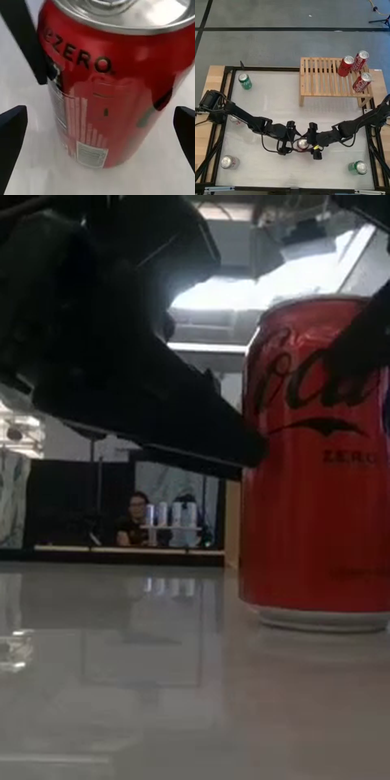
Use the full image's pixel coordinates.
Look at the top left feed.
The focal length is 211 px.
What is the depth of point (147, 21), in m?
0.067
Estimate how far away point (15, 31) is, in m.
0.075
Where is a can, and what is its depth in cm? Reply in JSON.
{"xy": [124, 58], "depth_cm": 6.9}
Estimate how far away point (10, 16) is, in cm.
7.3
